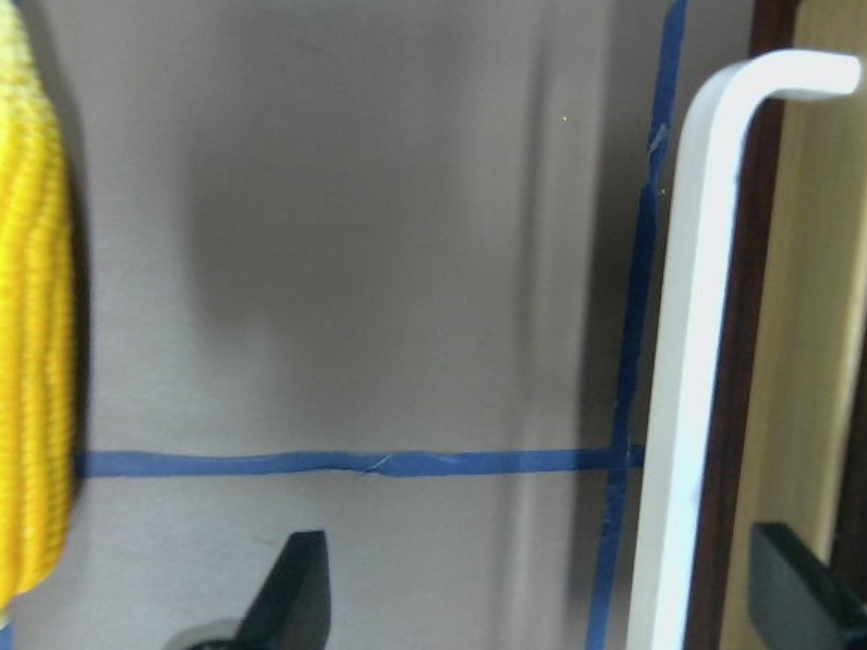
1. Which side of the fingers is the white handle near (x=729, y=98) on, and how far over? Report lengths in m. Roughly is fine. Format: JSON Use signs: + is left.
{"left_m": -0.04}
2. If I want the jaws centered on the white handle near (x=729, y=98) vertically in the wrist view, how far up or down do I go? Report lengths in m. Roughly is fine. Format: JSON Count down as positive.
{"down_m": -0.10}
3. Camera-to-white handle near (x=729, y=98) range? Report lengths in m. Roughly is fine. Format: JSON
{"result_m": 0.13}
